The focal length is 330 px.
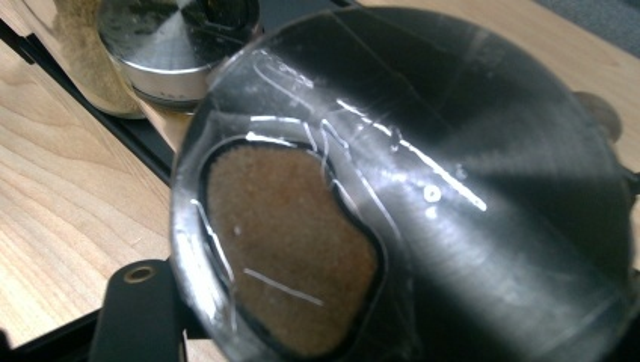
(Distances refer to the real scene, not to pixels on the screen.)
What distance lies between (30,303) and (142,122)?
0.123 m

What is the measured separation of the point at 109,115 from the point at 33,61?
3.60 inches

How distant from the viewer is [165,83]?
4.37 inches

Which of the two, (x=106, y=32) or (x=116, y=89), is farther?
(x=116, y=89)

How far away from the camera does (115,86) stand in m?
0.187

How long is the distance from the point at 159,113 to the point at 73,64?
0.097 meters

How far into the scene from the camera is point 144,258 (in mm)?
200

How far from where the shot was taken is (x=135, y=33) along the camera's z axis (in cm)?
10.8

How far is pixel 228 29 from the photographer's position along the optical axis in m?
0.110

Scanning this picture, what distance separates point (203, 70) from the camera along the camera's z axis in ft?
0.357

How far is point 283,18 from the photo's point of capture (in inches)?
10.41

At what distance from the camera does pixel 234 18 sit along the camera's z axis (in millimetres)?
112

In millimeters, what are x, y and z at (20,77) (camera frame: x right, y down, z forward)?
(-221, -77, 242)

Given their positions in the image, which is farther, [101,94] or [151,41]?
[101,94]

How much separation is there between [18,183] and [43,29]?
0.113 meters

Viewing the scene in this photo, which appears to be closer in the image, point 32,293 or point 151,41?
point 151,41

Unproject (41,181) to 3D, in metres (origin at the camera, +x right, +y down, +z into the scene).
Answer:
(-0.183, 0.000, 0.214)
